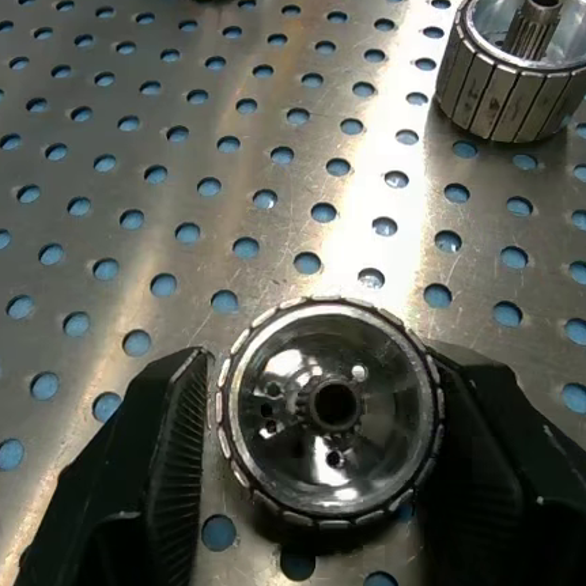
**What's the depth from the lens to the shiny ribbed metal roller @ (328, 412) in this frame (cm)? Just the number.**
9.3

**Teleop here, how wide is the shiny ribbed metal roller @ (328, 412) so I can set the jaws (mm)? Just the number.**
39

